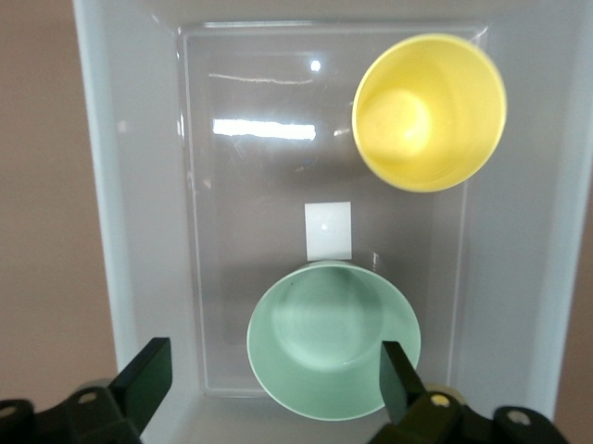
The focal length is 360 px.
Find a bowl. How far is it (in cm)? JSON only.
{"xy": [318, 328], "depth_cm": 29.8}
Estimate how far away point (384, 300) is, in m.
0.279
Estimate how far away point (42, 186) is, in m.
0.282
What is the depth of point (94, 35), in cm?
17.4
